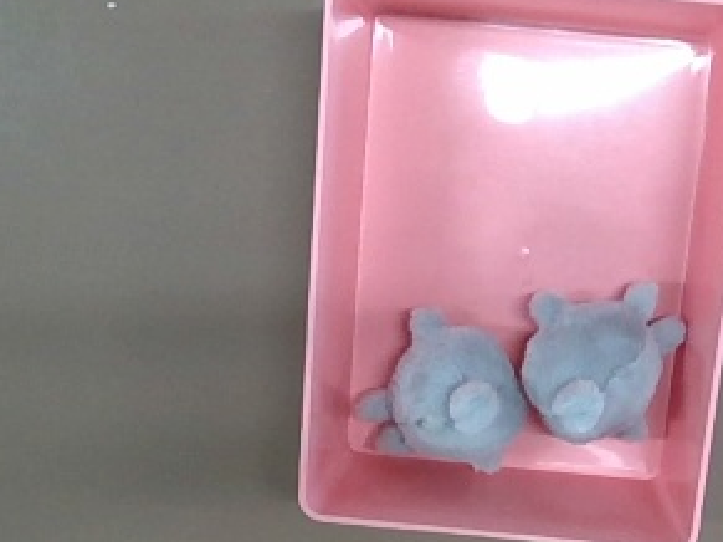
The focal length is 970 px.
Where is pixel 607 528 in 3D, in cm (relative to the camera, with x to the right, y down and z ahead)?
(15.2, 16.0, 57.6)

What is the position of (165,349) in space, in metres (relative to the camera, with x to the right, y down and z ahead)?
(-0.133, 0.055, 0.689)

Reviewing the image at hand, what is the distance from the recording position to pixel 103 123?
673mm

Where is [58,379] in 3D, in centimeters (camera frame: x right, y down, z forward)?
(-20.9, 7.7, 70.6)

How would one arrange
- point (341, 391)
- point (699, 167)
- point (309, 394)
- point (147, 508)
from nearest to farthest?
point (309, 394) → point (699, 167) → point (341, 391) → point (147, 508)

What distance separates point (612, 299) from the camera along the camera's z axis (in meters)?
0.631

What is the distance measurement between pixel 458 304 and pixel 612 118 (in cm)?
16.0

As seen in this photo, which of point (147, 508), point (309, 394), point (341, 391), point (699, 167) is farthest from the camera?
point (147, 508)

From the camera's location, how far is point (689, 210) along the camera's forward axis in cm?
61.2

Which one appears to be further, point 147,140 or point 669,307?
point 147,140

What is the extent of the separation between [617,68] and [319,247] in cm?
22.5

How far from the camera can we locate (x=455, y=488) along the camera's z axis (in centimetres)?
62.6

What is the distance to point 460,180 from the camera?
638mm

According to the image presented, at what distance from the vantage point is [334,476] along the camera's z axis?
0.623 m

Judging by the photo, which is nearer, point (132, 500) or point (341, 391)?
point (341, 391)

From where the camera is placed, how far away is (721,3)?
1.635ft

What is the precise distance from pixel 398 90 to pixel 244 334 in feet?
0.642

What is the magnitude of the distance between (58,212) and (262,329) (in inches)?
6.19

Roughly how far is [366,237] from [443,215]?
0.054 meters

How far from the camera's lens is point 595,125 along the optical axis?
61.5 centimetres

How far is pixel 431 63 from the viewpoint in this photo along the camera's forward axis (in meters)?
0.629

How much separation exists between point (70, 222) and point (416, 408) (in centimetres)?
27.2

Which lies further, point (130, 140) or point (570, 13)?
point (130, 140)
